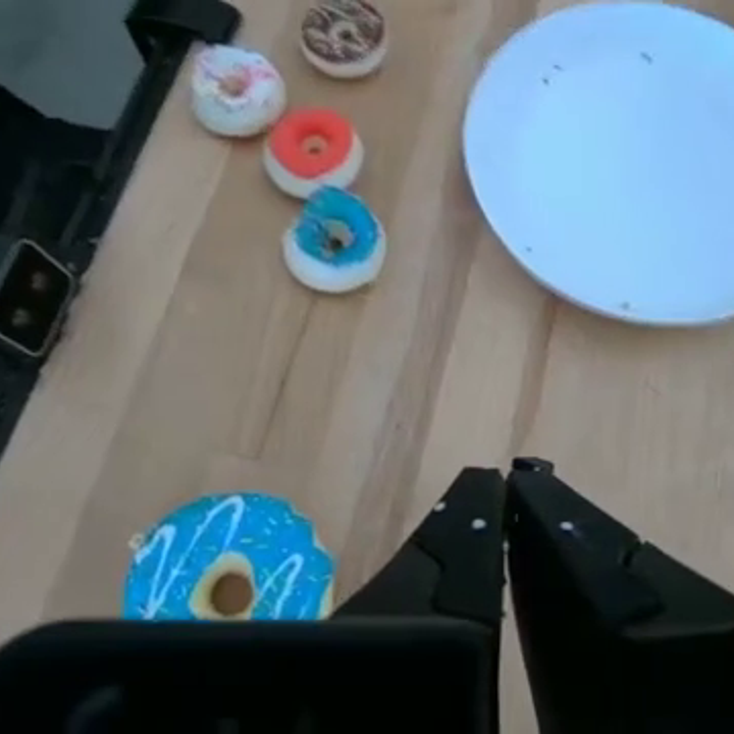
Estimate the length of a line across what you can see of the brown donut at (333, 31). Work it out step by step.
Real size ≈ 4.4 cm
Opposite edges: (302, 31), (384, 31)
Size in the image = 384 - 302 = 82 px
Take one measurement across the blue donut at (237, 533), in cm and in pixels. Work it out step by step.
Real size ≈ 7.7 cm
Opposite edges: (133, 556), (329, 556)
Size in the image = 329 - 133 = 196 px
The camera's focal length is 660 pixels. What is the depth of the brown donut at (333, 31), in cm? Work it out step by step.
Depth = focal length * real size / size in the image = 660 * 4.4 / 82 = 35.4 cm
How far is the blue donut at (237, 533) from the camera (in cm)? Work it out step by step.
Depth = focal length * real size / size in the image = 660 * 7.7 / 196 = 25.9 cm
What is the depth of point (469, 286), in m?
0.331
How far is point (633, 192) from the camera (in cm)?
34.2
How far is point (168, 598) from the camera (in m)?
0.255
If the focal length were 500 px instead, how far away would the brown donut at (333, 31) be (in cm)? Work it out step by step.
Depth = focal length * real size / size in the image = 500 * 4.4 / 82 = 26.8 cm
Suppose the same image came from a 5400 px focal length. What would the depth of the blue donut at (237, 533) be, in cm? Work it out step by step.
Depth = focal length * real size / size in the image = 5400 * 7.7 / 196 = 212.1 cm
